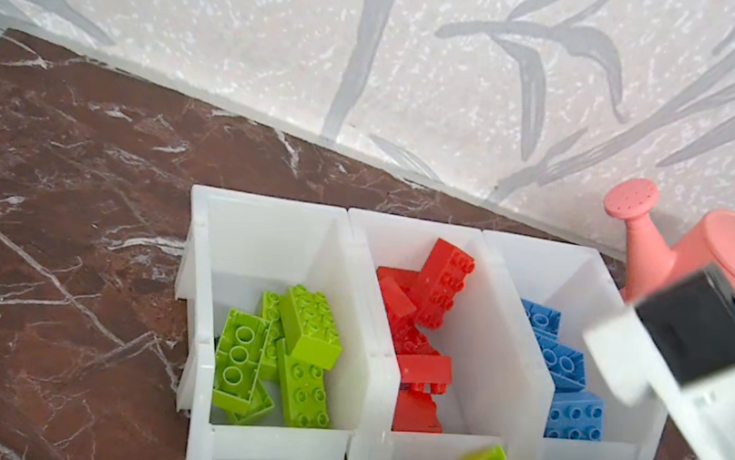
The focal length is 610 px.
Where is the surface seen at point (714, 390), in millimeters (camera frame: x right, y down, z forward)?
(111, 51, 217)

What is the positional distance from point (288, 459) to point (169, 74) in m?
0.438

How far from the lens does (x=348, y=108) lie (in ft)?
2.235

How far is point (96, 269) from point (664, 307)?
14.73 inches

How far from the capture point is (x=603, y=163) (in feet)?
2.376

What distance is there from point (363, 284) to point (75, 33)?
0.421m

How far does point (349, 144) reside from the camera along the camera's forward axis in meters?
0.707

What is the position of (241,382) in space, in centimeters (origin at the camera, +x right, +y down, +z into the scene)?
(-8.5, 9.5, 39.2)

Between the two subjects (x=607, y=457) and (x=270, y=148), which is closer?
(x=607, y=457)

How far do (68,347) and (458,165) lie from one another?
1.543 feet

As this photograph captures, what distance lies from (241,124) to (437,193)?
217 millimetres

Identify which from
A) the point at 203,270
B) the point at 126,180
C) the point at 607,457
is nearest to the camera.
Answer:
the point at 203,270

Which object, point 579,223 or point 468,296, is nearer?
point 468,296

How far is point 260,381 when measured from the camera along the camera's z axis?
1.374 ft

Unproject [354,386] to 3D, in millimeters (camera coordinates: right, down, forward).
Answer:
(-11, 99, 404)

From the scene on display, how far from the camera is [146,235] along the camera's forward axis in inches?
19.00

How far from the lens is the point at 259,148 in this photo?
24.20 inches

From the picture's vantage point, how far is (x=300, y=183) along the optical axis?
605 millimetres

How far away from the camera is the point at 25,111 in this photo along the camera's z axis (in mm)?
516

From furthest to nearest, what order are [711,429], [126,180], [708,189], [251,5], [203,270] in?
1. [708,189]
2. [251,5]
3. [126,180]
4. [203,270]
5. [711,429]

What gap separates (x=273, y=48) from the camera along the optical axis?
0.642 metres

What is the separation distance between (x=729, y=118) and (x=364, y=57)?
0.366 meters

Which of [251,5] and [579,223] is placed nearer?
[251,5]
